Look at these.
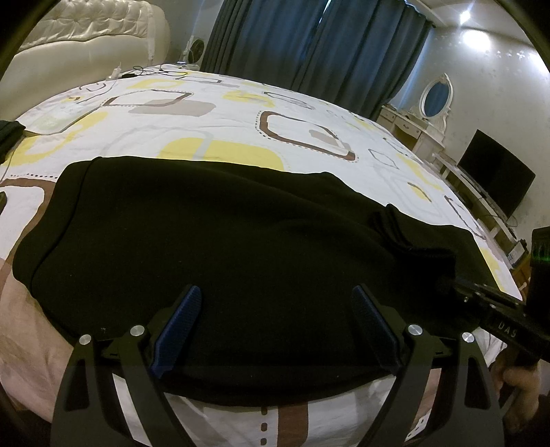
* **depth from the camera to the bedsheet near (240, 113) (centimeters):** 46
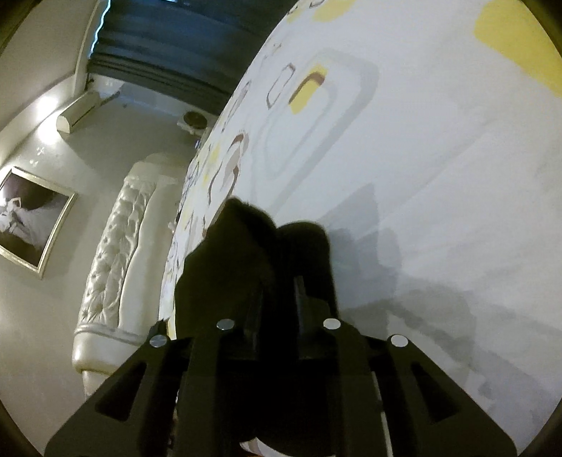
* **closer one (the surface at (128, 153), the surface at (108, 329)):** surface at (108, 329)
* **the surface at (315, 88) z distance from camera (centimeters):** 25
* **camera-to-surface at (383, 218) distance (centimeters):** 12
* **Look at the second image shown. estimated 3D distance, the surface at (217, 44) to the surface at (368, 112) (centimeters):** 298
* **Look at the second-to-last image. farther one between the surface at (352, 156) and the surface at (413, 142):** surface at (413, 142)
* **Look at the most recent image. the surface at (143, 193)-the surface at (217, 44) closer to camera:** surface at (143, 193)
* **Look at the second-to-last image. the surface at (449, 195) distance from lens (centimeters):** 68
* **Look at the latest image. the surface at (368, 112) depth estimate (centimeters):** 16
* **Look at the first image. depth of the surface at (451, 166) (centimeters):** 152
